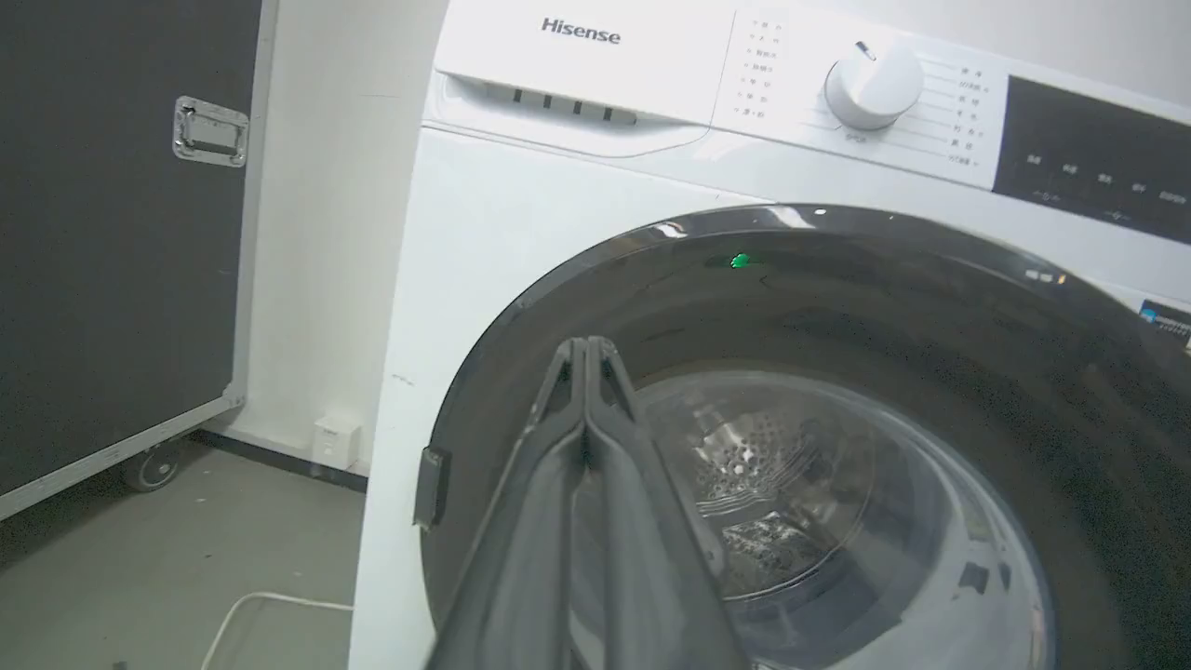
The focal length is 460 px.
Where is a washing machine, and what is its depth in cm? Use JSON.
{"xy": [484, 233], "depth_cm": 33.7}
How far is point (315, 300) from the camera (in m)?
0.98
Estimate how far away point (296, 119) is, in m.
0.91
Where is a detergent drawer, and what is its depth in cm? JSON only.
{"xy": [567, 103], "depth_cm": 32.2}
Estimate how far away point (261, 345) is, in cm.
101.0
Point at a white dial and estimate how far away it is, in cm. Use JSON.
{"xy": [874, 86], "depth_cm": 28.5}
